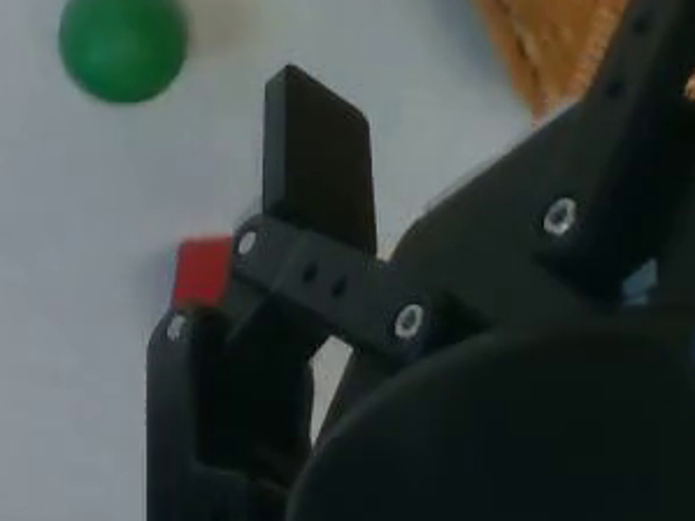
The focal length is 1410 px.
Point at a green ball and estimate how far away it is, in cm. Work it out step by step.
Position in the image: (122, 38)
Edges: (59, 37), (187, 37)
Apparent size = 187 - 59 = 128 px
Physical size ~ 4.1 cm
Depth = focal length * physical size / apparent size = 1410 * 4.1 / 128 = 45.2 cm
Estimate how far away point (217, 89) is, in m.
0.509
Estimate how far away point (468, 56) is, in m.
0.496
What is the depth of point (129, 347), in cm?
60.4
